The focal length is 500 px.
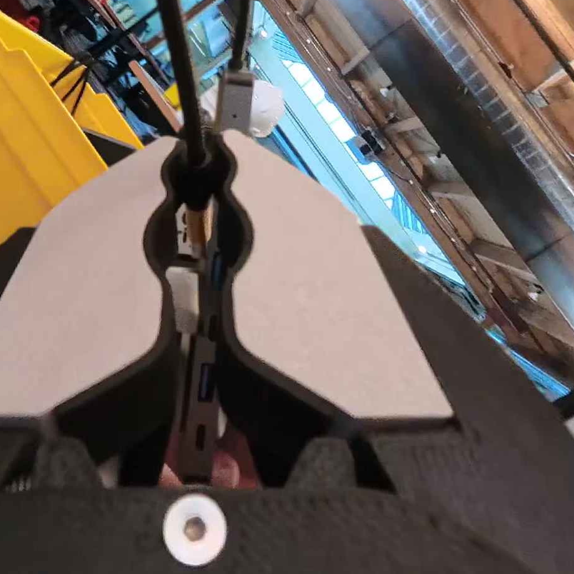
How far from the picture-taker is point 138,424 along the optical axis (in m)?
0.08

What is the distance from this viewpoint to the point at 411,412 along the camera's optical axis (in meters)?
0.07

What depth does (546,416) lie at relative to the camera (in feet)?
0.24

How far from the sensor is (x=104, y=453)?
0.07 meters

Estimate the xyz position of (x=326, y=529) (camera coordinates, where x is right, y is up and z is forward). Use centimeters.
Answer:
(0.3, -2.2, 5.7)

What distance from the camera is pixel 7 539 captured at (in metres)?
0.05

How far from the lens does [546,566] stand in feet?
0.20

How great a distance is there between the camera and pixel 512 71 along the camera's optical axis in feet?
13.61

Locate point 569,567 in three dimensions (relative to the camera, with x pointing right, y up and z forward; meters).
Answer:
(0.026, -0.026, 0.063)

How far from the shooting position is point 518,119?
12.979 ft

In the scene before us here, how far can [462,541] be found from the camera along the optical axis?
59 mm
